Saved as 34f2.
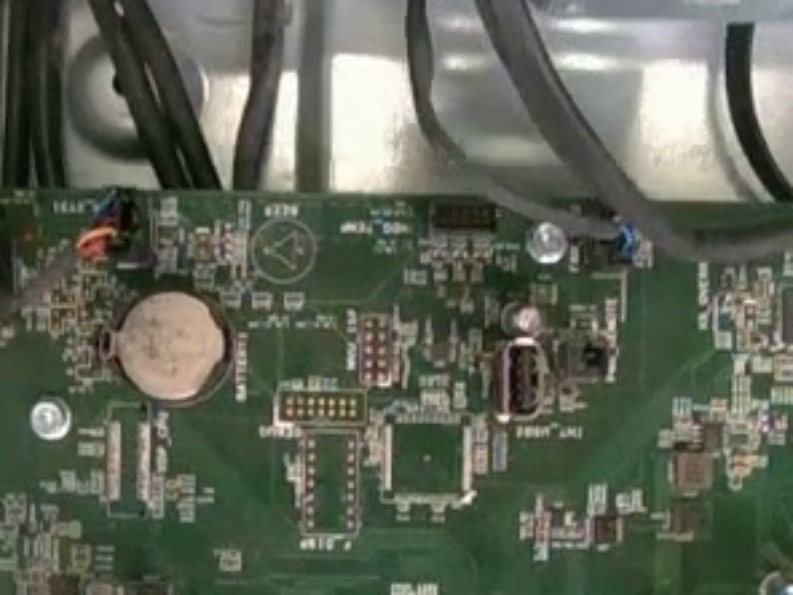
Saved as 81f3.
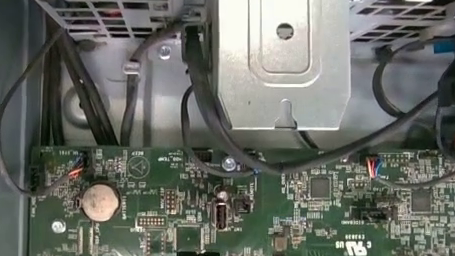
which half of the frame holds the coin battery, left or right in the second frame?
left
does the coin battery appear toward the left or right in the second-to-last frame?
left
